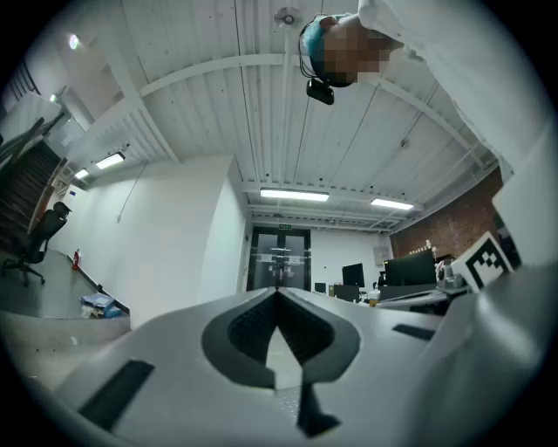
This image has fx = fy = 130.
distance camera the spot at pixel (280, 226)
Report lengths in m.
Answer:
approximately 3.523 metres
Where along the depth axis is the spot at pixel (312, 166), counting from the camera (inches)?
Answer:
approximately 81.3 inches
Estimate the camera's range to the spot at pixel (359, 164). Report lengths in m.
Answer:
approximately 1.912 metres
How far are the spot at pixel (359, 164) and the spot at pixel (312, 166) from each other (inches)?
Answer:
approximately 32.1 inches
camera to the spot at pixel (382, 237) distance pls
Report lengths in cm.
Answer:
approximately 415.2 centimetres
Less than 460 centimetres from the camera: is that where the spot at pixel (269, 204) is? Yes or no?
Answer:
yes
